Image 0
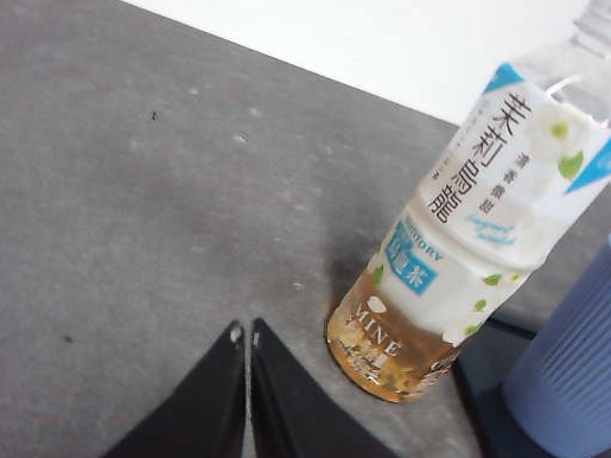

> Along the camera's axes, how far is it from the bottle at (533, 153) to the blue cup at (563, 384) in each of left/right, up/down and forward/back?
right 0.054 meters, down 0.112 meters, forward 0.073 meters
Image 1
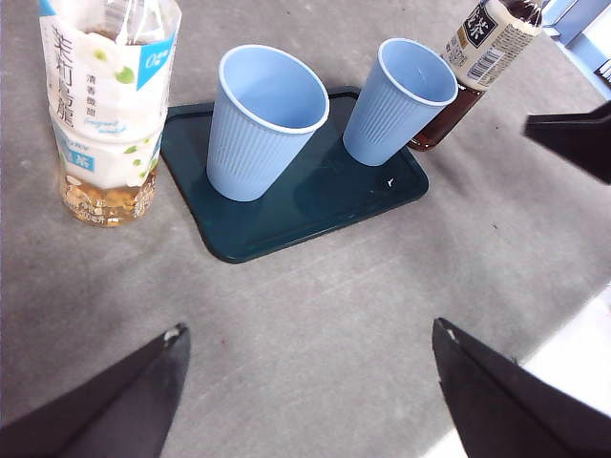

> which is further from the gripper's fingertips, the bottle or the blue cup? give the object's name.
the bottle
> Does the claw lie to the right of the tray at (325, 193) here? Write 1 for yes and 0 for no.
0
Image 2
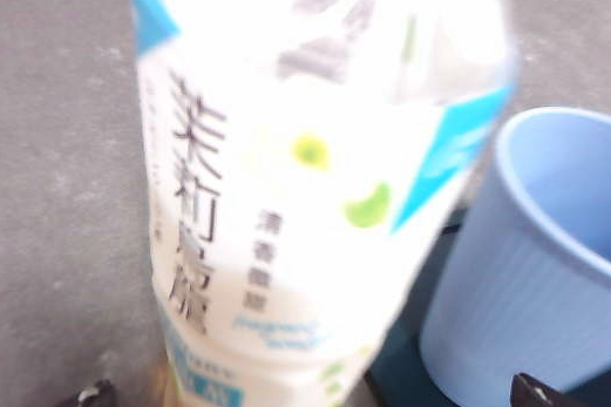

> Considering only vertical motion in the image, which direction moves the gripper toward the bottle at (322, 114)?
up
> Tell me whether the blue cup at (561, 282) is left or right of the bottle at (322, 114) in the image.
right
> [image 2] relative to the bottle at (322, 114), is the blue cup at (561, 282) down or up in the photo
down
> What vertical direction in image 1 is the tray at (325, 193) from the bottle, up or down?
down
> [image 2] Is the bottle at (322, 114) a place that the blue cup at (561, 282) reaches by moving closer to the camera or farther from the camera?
closer
